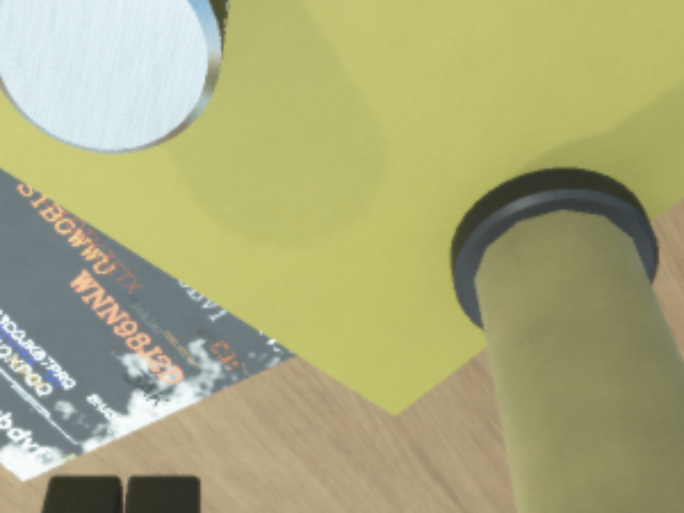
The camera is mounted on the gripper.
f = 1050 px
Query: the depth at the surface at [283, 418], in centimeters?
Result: The surface at [283, 418] sits about 152.2 cm away.
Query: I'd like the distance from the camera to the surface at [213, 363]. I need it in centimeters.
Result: Close to 54.7 cm.
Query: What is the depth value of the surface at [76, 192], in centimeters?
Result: Estimated at 48.0 cm.
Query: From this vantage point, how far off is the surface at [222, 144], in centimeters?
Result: Its depth is about 46.8 cm.
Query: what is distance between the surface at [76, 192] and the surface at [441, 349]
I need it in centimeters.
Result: Around 20.0 cm.
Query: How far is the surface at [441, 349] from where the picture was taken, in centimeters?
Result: Roughly 54.5 cm from the viewpoint.
